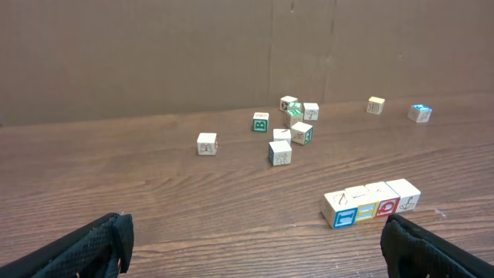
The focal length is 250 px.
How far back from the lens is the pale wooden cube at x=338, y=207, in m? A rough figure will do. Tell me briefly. The pale wooden cube at x=338, y=207 sits 0.30 m from the camera.
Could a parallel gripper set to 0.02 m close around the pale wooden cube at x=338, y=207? no
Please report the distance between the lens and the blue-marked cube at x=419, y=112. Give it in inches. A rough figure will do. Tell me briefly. The blue-marked cube at x=419, y=112 lies at roughly 21 in from the camera.
